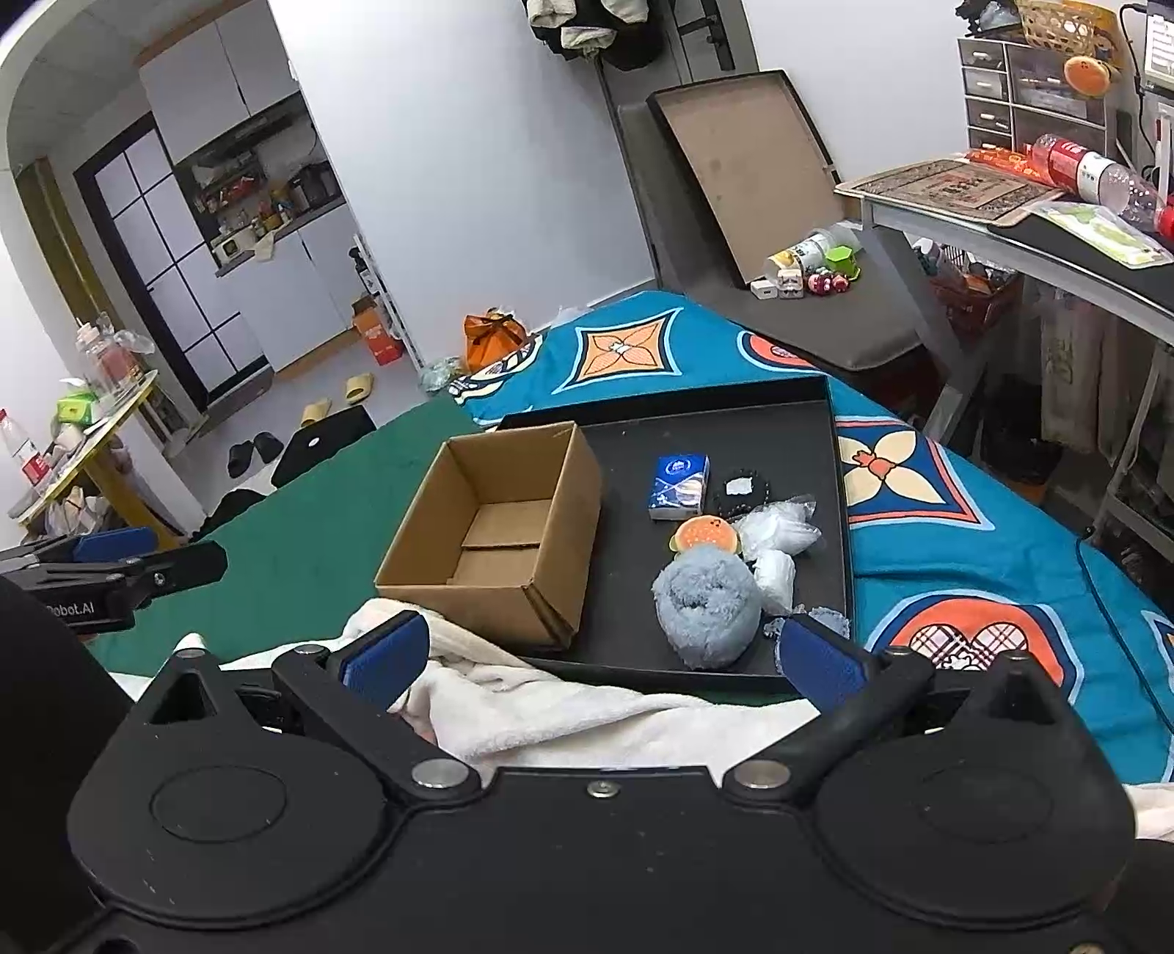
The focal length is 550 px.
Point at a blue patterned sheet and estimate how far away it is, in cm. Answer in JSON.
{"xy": [954, 500], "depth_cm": 41.7}
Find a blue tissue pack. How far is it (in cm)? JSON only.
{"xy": [679, 485], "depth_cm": 51.1}
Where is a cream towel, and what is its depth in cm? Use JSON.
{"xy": [558, 705], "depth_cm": 35.6}
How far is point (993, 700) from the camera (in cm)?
6.7
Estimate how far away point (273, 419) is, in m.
2.213
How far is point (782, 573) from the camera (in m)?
0.395
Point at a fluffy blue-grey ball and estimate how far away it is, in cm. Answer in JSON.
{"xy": [705, 606], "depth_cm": 37.0}
